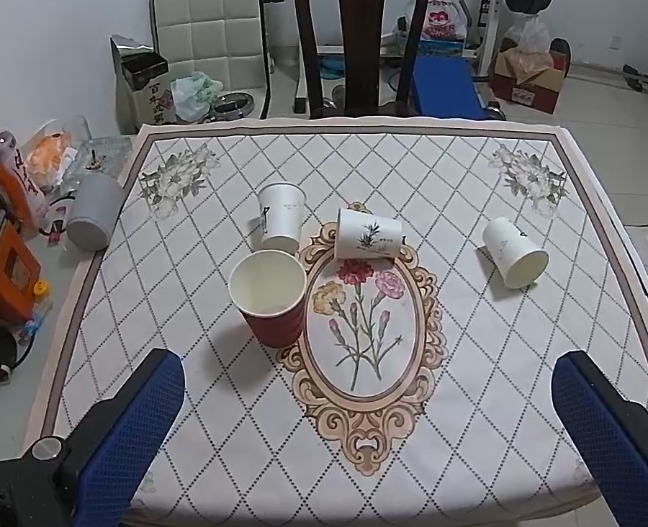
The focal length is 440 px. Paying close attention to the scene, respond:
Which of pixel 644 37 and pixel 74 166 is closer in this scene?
pixel 74 166

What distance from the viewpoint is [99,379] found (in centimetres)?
54.0

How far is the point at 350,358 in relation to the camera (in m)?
0.554

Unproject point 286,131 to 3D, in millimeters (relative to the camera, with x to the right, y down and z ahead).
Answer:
(-76, -258, 845)

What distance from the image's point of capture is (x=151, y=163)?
31.86 inches

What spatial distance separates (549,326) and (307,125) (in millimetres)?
582

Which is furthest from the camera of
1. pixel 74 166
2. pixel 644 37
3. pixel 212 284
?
pixel 644 37

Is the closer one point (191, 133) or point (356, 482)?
point (356, 482)

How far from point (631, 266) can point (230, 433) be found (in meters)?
0.662

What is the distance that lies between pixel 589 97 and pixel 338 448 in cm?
273.2

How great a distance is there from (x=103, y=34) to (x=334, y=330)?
1.105 m

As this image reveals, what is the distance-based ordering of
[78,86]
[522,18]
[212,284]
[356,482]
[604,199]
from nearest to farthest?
[356,482]
[212,284]
[604,199]
[78,86]
[522,18]

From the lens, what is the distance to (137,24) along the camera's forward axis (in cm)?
125.4

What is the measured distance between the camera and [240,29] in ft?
4.549

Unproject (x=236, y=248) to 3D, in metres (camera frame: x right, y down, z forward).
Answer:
(-0.134, -0.021, 0.672)

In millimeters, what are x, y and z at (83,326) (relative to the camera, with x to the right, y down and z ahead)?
(-359, 99, 591)

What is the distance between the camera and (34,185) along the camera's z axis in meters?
0.673

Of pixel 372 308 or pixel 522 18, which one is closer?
pixel 372 308

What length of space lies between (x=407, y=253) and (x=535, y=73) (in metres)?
1.929

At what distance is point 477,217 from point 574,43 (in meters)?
2.488

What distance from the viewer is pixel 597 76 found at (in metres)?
2.414

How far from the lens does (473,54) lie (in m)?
2.189

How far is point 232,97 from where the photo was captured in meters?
1.461
